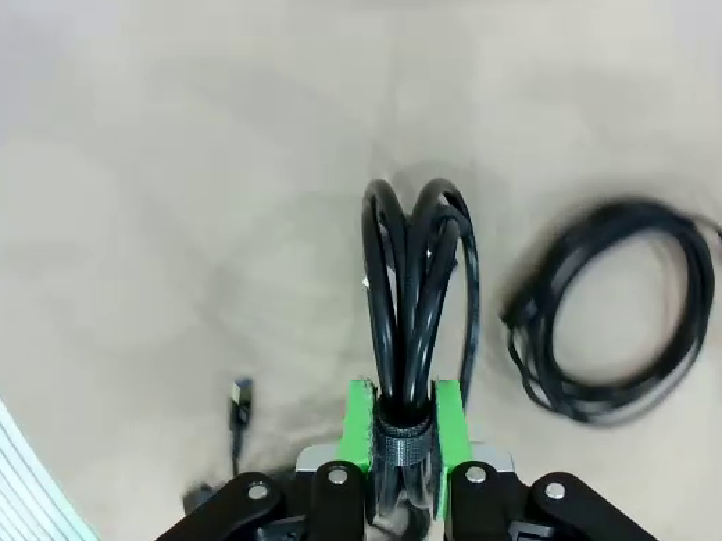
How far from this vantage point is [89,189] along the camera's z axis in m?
0.246

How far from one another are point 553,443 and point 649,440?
8.5 centimetres

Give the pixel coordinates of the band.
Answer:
[403,437]

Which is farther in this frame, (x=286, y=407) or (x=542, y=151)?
(x=286, y=407)

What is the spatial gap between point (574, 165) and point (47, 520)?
0.715m

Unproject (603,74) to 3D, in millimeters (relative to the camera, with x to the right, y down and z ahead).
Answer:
(127, -106, 234)

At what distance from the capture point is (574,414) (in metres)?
0.288

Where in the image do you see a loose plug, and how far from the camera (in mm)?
(239, 405), 294 mm

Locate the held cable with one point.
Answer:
[413, 267]

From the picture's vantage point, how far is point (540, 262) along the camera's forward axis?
0.269 m

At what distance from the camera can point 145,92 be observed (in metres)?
0.230

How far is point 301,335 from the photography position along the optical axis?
27.9cm

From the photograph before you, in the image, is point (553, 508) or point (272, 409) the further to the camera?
point (272, 409)

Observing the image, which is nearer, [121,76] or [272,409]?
[121,76]

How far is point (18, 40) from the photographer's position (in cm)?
21.3

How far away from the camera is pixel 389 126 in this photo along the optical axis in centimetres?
24.2

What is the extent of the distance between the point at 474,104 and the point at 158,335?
21.4cm

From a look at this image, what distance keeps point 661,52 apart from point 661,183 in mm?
78

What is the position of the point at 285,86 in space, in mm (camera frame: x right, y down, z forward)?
(-37, -89, 233)

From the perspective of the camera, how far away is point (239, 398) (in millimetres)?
292
